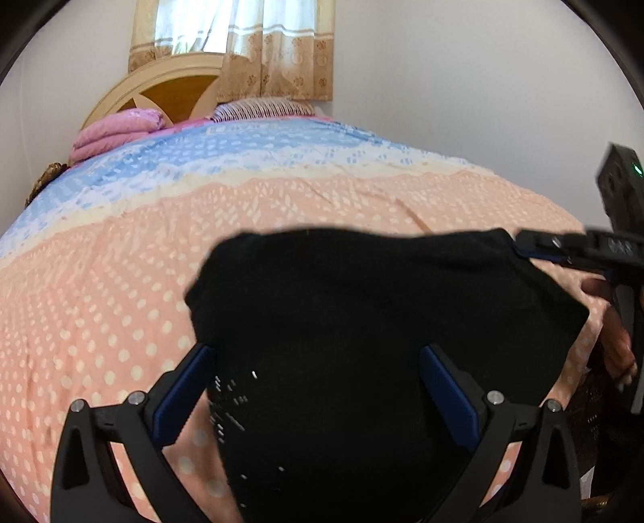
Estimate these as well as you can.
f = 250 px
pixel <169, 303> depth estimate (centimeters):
15.7
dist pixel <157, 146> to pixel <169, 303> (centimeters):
85.1
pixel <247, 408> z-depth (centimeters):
9.2
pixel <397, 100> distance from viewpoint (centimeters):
149.0
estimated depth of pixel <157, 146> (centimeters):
67.6
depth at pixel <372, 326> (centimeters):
10.8
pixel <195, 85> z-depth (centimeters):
113.3
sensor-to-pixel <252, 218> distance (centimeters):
25.7
